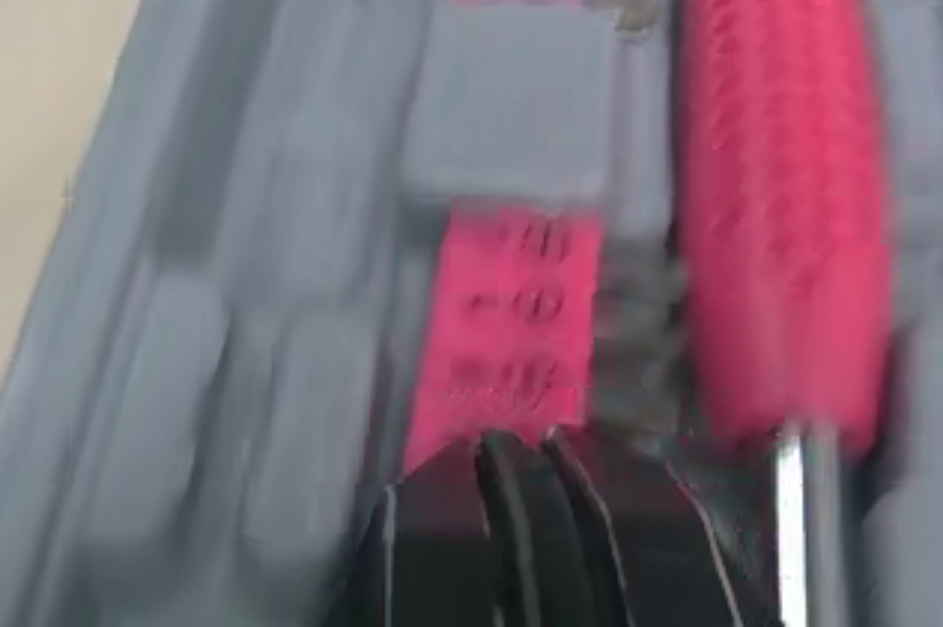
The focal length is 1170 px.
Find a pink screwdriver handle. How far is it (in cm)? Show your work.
Position in the image: (780, 213)
Endpoints: (682, 106), (879, 103)
Size in pixels = √((879 - 682)² + (106 - 103)²) = 197 px
Real size ≈ 2.1 cm
Depth = focal length · real size / size in pixels = 1170 · 2.1 / 197 = 12.5 cm
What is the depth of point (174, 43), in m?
0.126
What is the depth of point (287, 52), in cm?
14.6
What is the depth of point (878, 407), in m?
0.110
